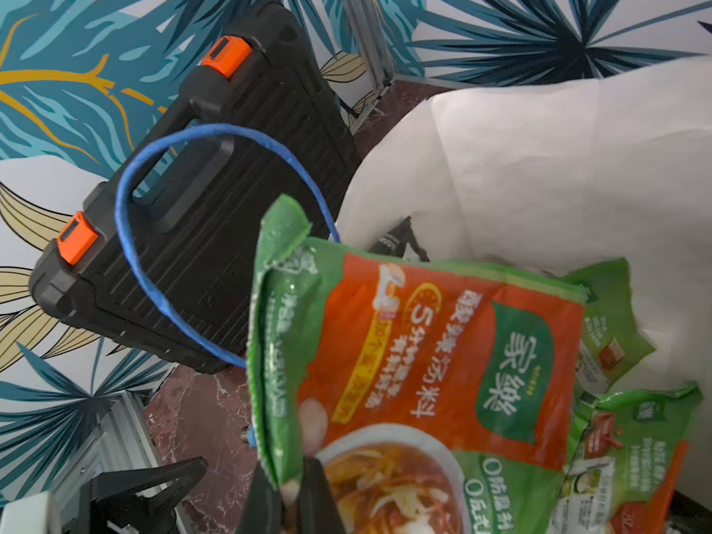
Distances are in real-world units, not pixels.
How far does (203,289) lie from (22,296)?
0.826 feet

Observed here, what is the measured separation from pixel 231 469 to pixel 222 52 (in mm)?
467

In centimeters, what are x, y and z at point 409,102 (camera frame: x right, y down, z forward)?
(8.2, -25.5, 61.8)

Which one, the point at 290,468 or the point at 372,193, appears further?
the point at 372,193

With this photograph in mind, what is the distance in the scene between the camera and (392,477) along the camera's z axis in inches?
4.22

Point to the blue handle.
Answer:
[126, 233]

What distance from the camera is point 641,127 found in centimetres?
19.6

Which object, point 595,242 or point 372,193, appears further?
point 595,242

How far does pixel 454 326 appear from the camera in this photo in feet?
0.402

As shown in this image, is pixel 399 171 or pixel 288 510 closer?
pixel 288 510

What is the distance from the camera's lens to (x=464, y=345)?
0.413 ft

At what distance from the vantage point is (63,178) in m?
0.374

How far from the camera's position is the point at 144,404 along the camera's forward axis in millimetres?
578

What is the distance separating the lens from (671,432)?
0.225 meters

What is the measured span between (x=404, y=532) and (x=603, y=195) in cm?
21.8

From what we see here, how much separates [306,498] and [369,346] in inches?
1.75

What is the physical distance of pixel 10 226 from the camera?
350 mm

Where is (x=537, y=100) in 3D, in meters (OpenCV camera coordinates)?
(0.088, -0.078, 0.198)
